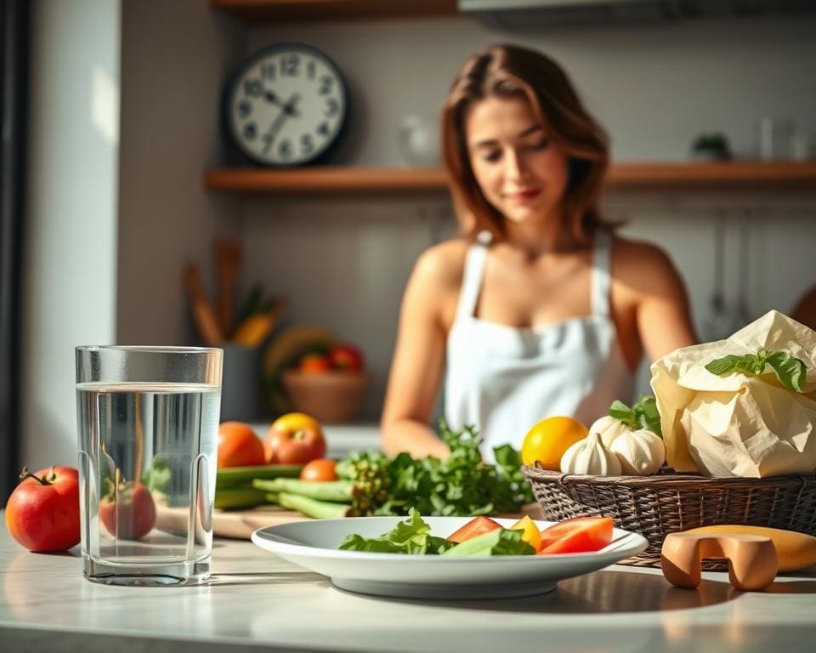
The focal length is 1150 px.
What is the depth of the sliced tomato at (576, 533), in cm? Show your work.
Endpoints: (541, 538), (613, 532)
True size ~ 5.8 cm
Size in pixels = sqrt((613 - 541)**2 + (538 - 532)**2) = 72 px
Depth = focal length * true size / size in pixels = 1150 * 5.8 / 72 = 92.6 cm
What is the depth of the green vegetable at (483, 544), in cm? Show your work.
Endpoints: (443, 554), (535, 549)
True size ~ 6.9 cm
Size in pixels = sqrt((535 - 443)**2 + (554 - 549)**2) = 92 px
Depth = focal length * true size / size in pixels = 1150 * 6.9 / 92 = 86.2 cm
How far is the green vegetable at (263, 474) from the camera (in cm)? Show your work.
Endpoints: (216, 479), (300, 471)
True size ~ 10.2 cm
Size in pixels = sqrt((300 - 216)**2 + (479 - 471)**2) = 84 px
Depth = focal length * true size / size in pixels = 1150 * 10.2 / 84 = 139.6 cm
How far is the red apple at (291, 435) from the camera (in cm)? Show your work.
Endpoints: (263, 441), (326, 441)
True size ~ 8.4 cm
Size in pixels = 326 - 263 = 63 px
Depth = focal length * true size / size in pixels = 1150 * 8.4 / 63 = 153.3 cm
